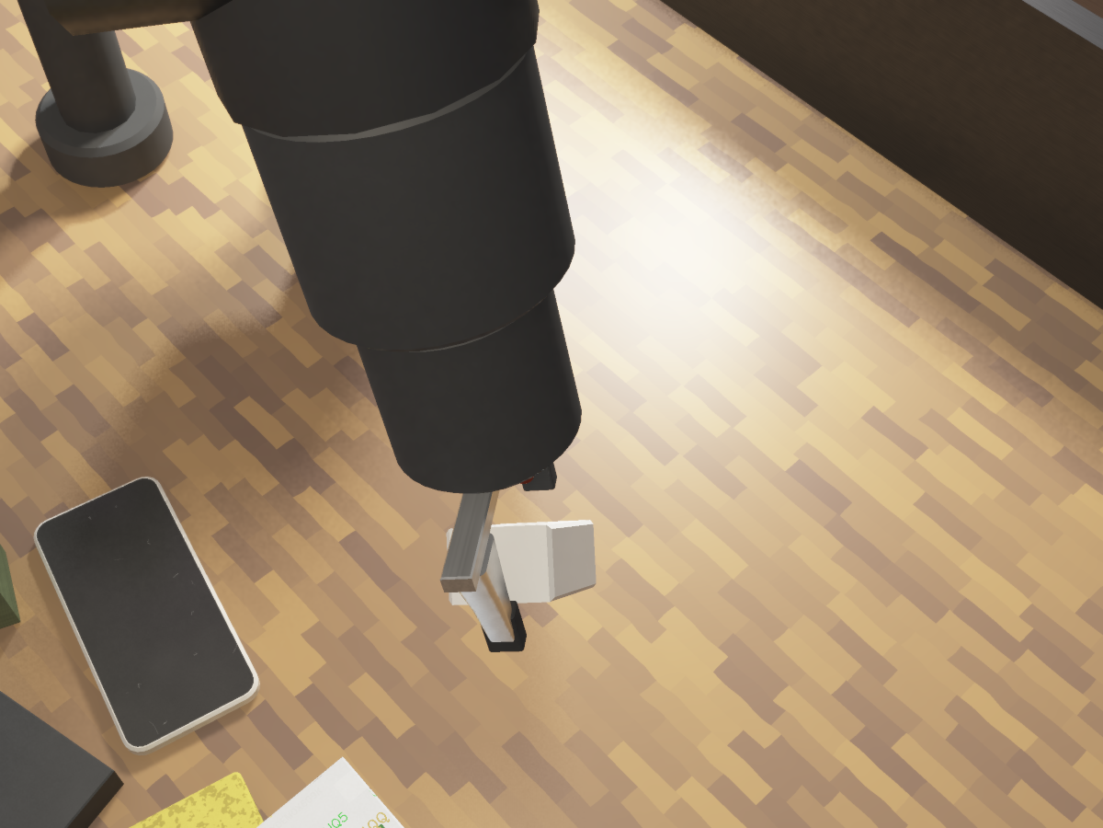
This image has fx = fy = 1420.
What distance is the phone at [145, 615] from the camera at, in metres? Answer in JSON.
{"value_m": 0.728}
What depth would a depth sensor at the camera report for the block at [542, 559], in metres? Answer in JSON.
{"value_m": 0.417}
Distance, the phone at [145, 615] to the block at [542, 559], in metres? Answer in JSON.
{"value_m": 0.378}
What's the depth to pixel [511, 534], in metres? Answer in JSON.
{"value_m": 0.419}
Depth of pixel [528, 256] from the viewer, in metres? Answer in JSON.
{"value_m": 0.350}
